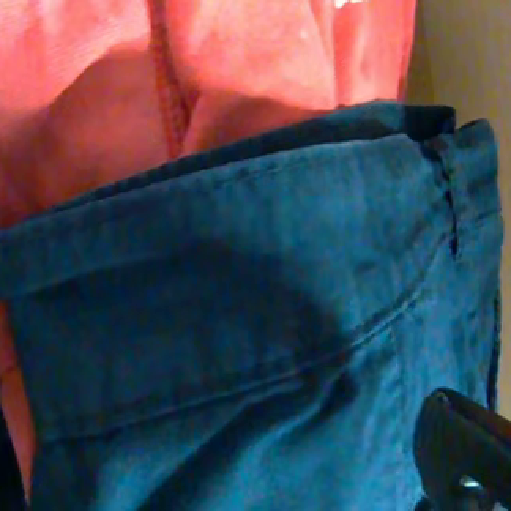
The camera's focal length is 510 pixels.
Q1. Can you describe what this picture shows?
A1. It is a close-up of a dark blue garment with stitched seams lying against a coral-red fabric item, with a pale surface at the right and a dark gripper part at the lower right.

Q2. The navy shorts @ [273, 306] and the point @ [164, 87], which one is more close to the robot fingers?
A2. The navy shorts.

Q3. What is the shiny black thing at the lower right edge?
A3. It looks like part of the gripper holding or working alongside the camera.

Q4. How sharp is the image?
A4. Somewhat soft and grainy

